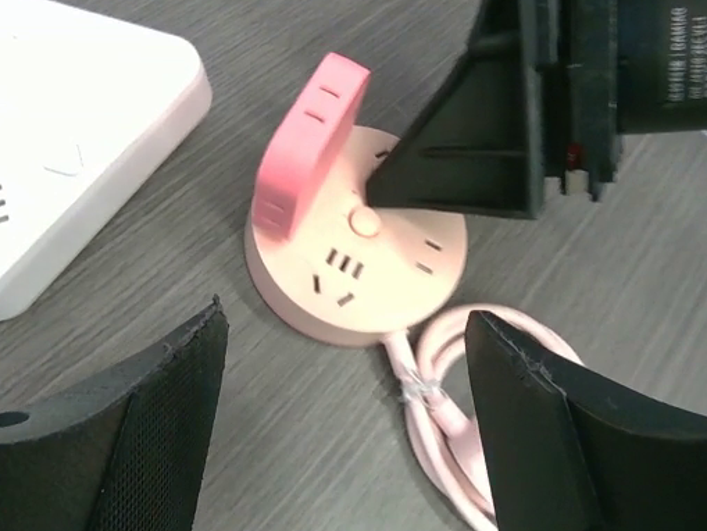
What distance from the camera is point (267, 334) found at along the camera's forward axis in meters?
0.243

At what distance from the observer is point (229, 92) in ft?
0.914

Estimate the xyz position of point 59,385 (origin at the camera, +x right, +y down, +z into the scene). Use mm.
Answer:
(-115, 47, 214)

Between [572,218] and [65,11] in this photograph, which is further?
[572,218]

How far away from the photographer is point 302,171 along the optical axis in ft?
0.615

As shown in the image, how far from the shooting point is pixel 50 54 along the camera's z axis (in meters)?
0.216

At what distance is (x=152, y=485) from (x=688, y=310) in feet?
1.042

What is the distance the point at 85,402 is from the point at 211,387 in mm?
51

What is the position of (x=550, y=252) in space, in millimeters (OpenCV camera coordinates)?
(110, -7, 300)

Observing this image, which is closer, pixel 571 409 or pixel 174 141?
pixel 571 409

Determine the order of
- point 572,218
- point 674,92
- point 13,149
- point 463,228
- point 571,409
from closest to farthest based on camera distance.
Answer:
point 571,409, point 674,92, point 13,149, point 463,228, point 572,218

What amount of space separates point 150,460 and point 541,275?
24.3cm

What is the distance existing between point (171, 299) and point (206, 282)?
0.053ft

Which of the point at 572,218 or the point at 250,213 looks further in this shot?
the point at 572,218

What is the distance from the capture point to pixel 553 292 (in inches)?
11.49

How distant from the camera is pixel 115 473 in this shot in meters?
0.080

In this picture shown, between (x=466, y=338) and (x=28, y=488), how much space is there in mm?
118

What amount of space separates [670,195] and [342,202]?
231mm

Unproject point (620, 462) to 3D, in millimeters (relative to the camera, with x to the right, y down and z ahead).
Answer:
(33, 24, 67)

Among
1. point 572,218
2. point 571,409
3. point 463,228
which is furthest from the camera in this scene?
point 572,218

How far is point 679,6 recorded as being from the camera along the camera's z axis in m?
0.168

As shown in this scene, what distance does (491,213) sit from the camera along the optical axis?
207 mm

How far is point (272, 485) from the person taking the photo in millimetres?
223
